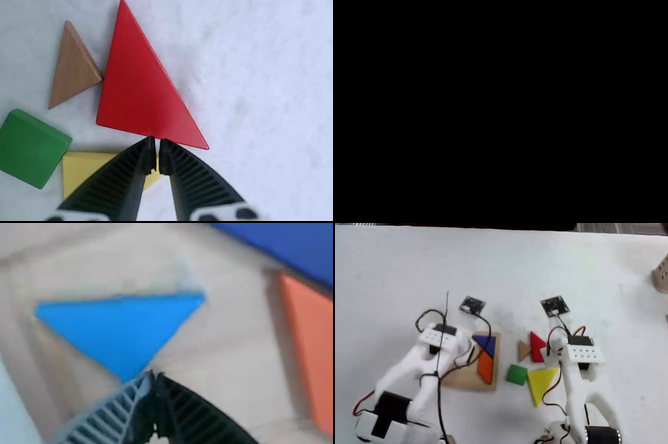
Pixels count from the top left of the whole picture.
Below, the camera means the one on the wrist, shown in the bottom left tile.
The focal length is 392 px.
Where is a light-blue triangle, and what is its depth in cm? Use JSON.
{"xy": [121, 329], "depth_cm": 10.8}
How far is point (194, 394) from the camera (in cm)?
11.0
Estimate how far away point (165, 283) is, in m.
0.111
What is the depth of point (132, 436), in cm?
10.1
